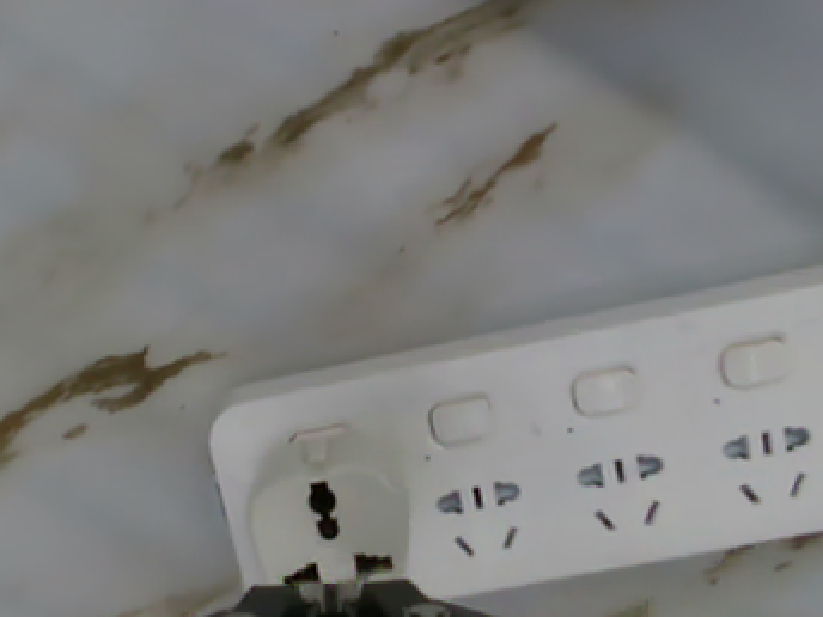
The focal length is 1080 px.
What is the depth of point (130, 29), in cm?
32.5
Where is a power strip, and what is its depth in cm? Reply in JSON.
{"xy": [709, 422], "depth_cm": 31.4}
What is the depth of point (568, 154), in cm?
32.8
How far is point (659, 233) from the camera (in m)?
0.332
